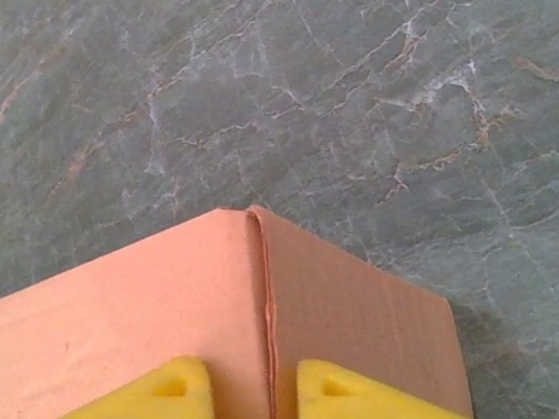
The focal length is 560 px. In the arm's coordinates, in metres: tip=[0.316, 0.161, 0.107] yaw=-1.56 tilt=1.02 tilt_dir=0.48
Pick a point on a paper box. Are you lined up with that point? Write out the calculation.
Paper box: at (240, 290)
Going straight down, the gripper lands at: (258, 387)
Gap right in the image ≈ 0.000 m
Gap up in the image ≈ 0.015 m
Image right, in the arm's axes = (cos(yaw), sin(yaw)) = (cos(-1.56), sin(-1.56)) = (0.011, -1.000)
Image up, in the arm's axes = (-sin(yaw), cos(yaw)) = (1.000, 0.011)
Move = gap right · image right + gap up · image up = 0.000 · (0.011, -1.000) + 0.015 · (1.000, 0.011) = (0.015, 0.000) m
Target = tip + move = (0.316, 0.161) + (0.015, 0.000) = (0.331, 0.161) m
Length of the move = √(0.015² + 0.000²) = 0.015 m
Lined up (within 0.02 m)? 0.015 < 0.02, so yes
